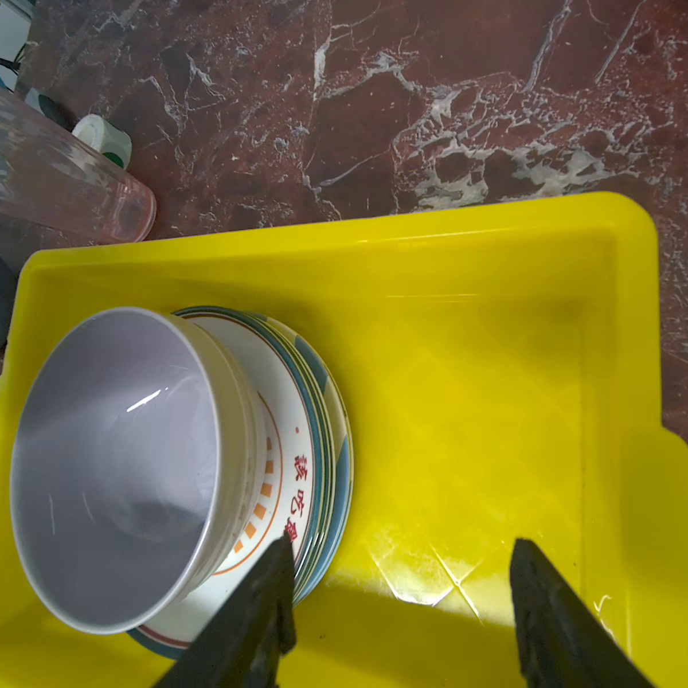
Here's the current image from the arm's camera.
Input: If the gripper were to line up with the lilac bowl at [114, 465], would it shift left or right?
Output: Left.
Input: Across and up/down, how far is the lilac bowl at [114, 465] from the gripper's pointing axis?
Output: Left by 18.1 centimetres; down by 9.5 centimetres.
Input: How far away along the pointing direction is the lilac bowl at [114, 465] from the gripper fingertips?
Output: About 12.9 centimetres.
